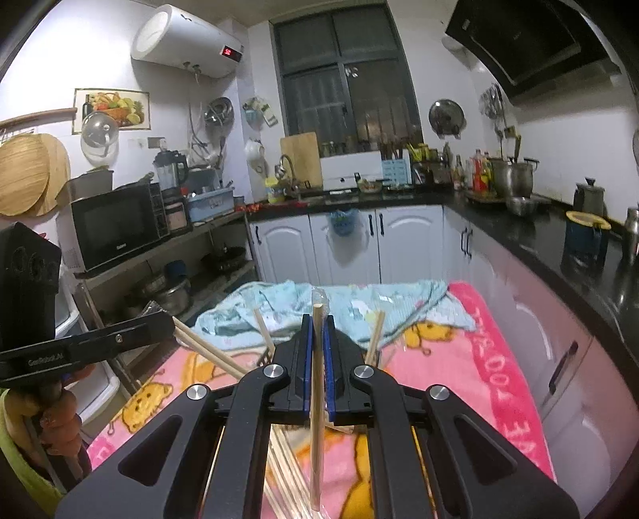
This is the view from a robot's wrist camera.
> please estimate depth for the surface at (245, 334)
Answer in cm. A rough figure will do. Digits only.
59
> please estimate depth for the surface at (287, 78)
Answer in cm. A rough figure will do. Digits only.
181
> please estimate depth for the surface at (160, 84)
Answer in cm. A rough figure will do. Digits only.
108
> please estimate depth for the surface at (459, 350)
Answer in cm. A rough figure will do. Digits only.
42
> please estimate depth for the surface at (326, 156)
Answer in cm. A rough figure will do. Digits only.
190
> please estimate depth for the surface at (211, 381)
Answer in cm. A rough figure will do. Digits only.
45
